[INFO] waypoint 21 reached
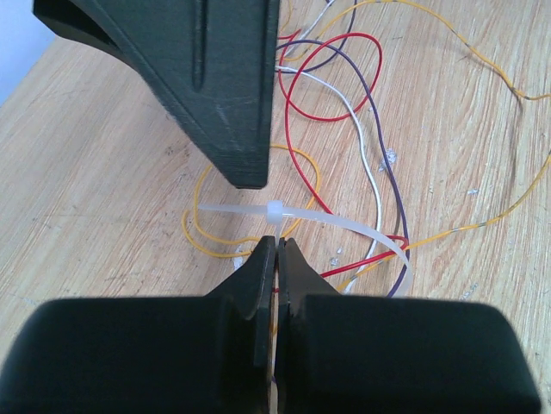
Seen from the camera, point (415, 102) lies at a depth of 9.1 inches.
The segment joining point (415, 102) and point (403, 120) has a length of 0.7 inches.
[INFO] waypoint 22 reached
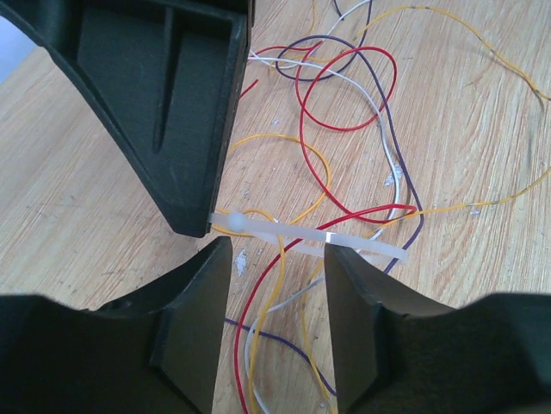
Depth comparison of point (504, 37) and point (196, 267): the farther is point (504, 37).
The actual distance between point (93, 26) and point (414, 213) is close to 7.3 inches.
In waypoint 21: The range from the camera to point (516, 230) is 6.8 inches.
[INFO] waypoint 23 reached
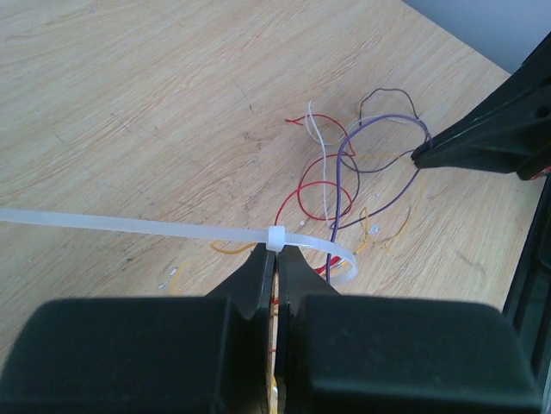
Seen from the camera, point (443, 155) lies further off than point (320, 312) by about 8.5 inches.
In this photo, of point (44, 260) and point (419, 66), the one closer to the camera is point (44, 260).
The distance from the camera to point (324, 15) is 21.1 inches.
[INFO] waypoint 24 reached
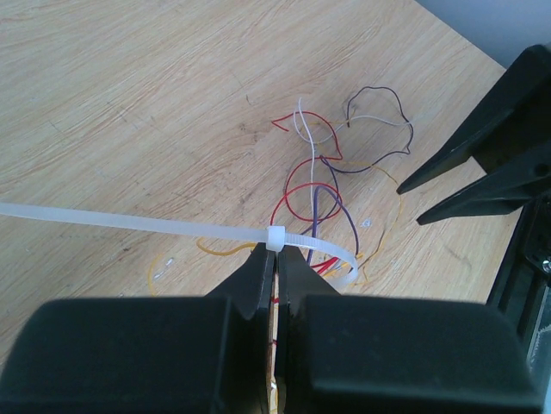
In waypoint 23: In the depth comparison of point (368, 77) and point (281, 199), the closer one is point (281, 199).
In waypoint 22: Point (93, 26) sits 4.5 inches from the camera.
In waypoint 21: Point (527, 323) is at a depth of 6.0 inches.
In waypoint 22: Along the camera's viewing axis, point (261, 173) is 10.1 inches out.
